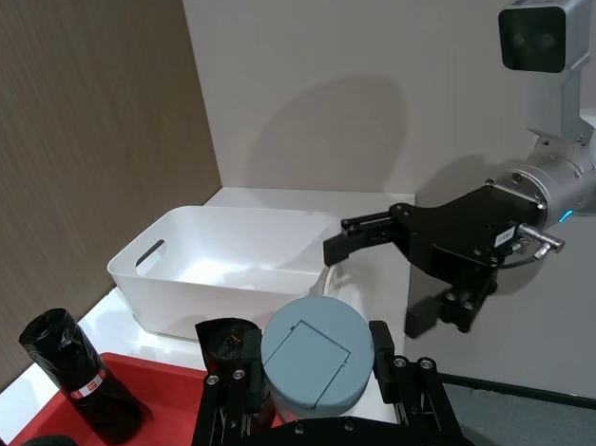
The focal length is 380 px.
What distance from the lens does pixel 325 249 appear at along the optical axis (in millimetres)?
258

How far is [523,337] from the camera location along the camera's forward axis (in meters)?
0.94

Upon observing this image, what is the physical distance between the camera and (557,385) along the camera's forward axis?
0.98m

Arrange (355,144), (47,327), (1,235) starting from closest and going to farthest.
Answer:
(47,327)
(1,235)
(355,144)

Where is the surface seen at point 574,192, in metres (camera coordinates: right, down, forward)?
(0.208, -0.023, 0.277)

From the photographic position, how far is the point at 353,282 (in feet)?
2.01

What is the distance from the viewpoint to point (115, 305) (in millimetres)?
614

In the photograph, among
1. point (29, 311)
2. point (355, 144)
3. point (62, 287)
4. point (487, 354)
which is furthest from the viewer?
point (487, 354)

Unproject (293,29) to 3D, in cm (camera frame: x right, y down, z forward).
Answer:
(-0.9, -37.6, 72.0)

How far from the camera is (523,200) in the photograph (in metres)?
0.27

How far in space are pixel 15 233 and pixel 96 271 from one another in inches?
5.87

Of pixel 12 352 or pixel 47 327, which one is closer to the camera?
pixel 47 327

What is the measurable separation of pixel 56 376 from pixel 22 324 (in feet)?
0.73

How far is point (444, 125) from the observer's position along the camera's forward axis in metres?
0.73

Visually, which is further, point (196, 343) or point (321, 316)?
point (196, 343)

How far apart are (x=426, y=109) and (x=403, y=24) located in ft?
0.53

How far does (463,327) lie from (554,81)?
0.17 meters

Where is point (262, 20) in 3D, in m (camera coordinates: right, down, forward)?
(-0.069, -0.399, 0.728)

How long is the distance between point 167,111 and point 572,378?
117.8 cm

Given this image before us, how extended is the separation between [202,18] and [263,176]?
362mm

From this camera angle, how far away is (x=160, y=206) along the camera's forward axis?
2.486ft

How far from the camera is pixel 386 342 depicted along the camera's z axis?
0.540ft

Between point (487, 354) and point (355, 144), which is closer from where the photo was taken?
point (355, 144)
